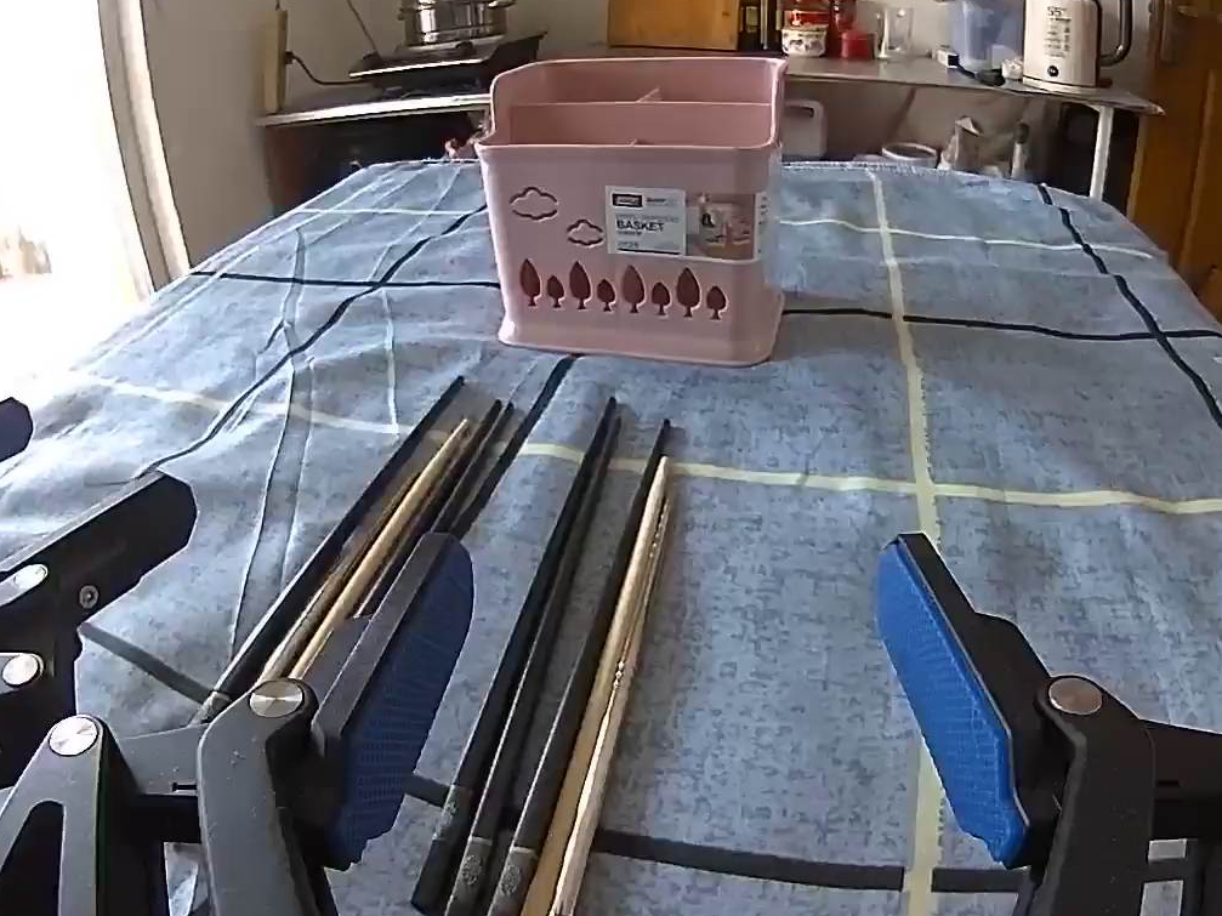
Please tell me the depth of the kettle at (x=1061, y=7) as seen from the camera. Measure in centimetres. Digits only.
107.3

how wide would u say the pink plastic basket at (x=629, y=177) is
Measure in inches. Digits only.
5.6

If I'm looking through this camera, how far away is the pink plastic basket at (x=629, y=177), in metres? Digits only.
0.341

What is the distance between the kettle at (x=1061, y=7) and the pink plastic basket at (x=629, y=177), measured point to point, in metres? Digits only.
1.147

